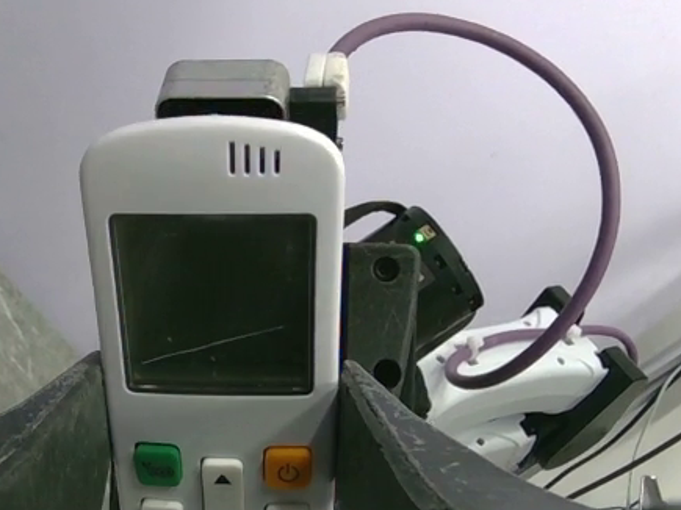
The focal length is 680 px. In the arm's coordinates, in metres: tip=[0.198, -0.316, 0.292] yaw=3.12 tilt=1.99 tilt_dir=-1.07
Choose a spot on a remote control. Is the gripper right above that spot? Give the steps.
Remote control: at (212, 191)
Where the gripper would land: below the image
Error right in the image ≈ -0.032 m
Error up in the image ≈ -0.021 m (measured parallel to the ground, though from here the point appears above the landing spot)
Image right, in the arm's axes = (cos(yaw), sin(yaw)) = (cos(3.12), sin(3.12)) = (-1.000, 0.022)
Image up, in the arm's axes = (-sin(yaw), cos(yaw)) = (-0.022, -1.000)
Move = error right × image right + error up × image up = -0.032 × (-1.000, 0.022) + (-0.021) × (-0.022, -1.000) = (0.032, 0.020) m
New position = tip + move = (0.198, -0.316) + (0.032, 0.020) = (0.230, -0.296) m
Length of the move = √(0.032² + 0.020²) = 0.038 m
Lined up (within 0.02 m)? 0.038 ≥ 0.02, so no
